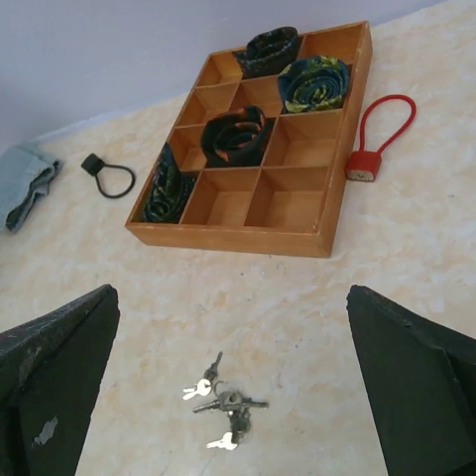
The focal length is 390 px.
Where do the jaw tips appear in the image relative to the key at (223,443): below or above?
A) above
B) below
A) above

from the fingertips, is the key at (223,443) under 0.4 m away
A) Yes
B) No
A) Yes

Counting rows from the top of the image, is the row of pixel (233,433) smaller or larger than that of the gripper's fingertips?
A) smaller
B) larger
B) larger

